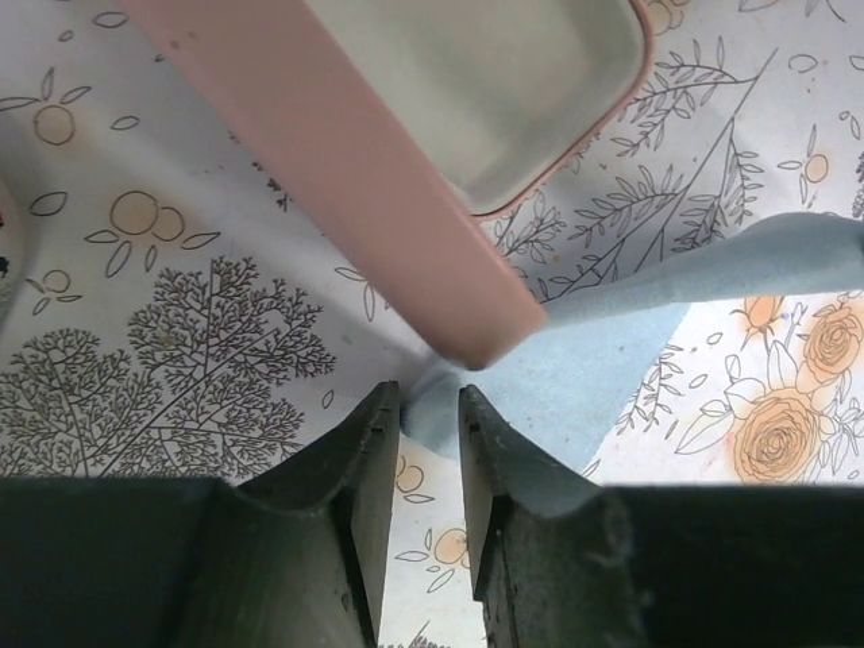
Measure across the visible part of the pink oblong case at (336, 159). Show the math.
Physical span ≈ 1.4 cm
Edge pixels: (293, 197), (391, 111)
Span in pixels = √((391 - 293)² + (197 - 111)²) = 130 px
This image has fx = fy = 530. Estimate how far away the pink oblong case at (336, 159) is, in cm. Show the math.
Depth = focal length × physical span / span in pixels = 530 × 1.4 / 130 = 5.7 cm
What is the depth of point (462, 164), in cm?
14.3
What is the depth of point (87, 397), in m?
0.132
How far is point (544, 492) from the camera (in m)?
0.077
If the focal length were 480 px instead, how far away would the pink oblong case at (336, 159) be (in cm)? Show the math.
Depth = focal length × physical span / span in pixels = 480 × 1.4 / 130 = 5.2 cm
